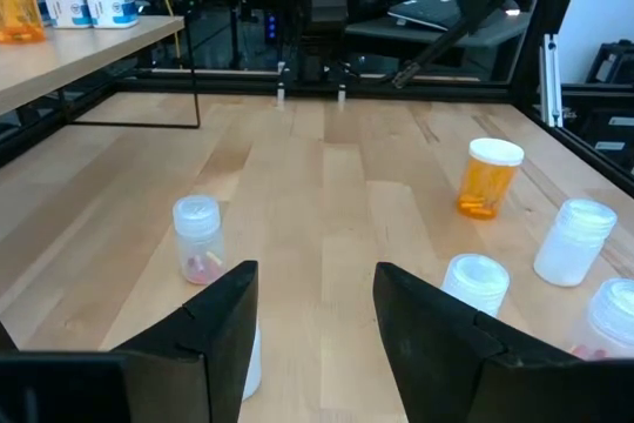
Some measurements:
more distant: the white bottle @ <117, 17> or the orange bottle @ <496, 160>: the white bottle
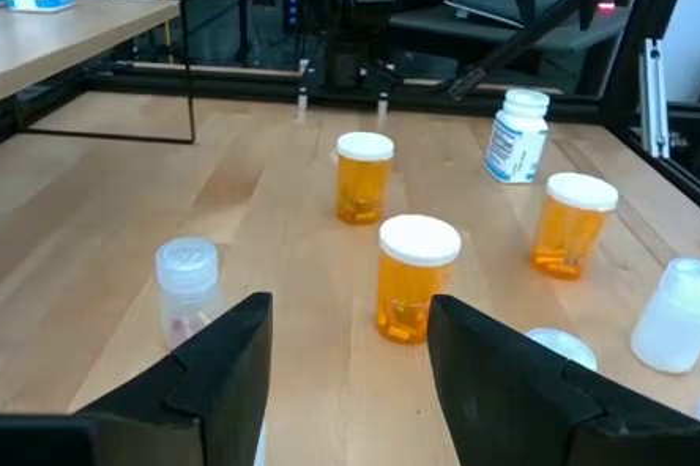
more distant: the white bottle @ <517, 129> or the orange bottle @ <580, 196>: the white bottle
